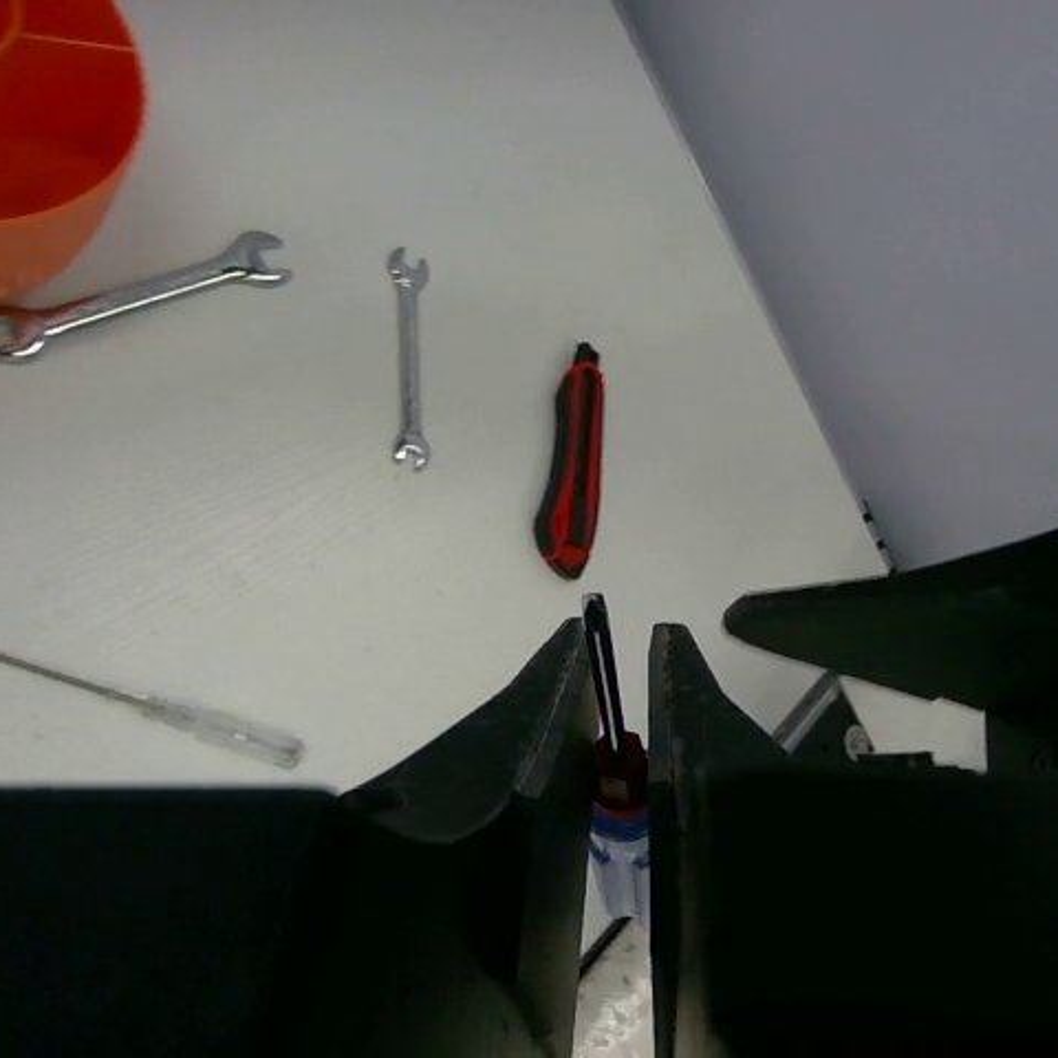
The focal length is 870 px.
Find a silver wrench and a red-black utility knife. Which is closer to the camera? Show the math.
Silver wrench: pixel (236, 265), depth ~ 43.6 cm
Red-black utility knife: pixel (565, 527), depth ~ 52.7 cm
Compare the depths: 43.6 < 52.7
Answer: silver wrench
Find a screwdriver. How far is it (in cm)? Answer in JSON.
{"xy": [217, 728], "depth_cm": 39.0}
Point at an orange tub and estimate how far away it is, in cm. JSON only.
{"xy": [51, 93], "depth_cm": 33.6}
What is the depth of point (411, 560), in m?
0.471
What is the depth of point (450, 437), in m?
0.504
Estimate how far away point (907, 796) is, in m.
0.033
